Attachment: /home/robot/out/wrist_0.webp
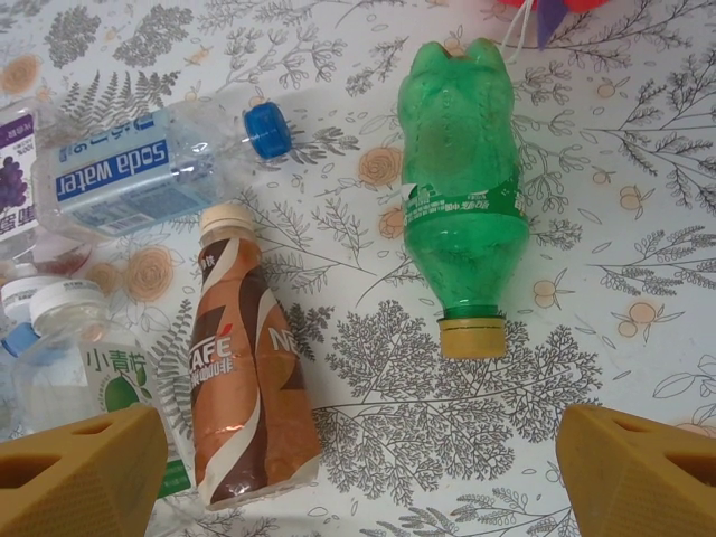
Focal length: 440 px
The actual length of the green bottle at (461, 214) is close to 5.8 inches.
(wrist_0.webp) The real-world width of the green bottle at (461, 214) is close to 2.1 inches.
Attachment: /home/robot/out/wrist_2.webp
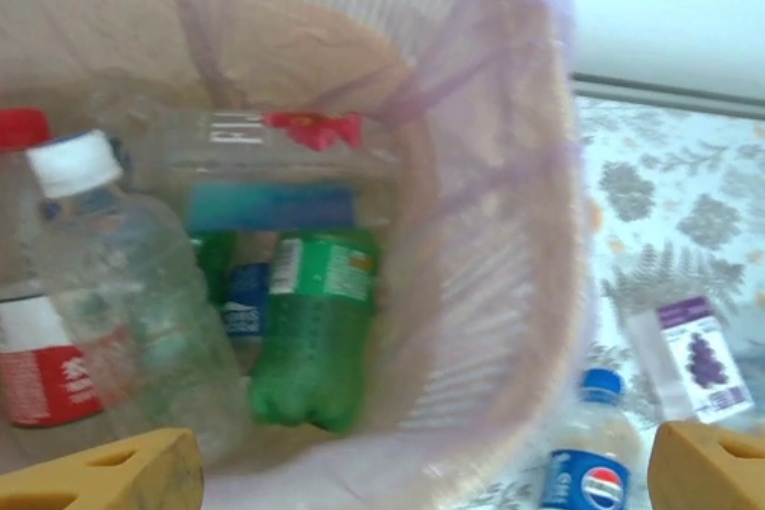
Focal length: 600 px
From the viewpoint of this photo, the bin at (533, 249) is 6.7 inches away.
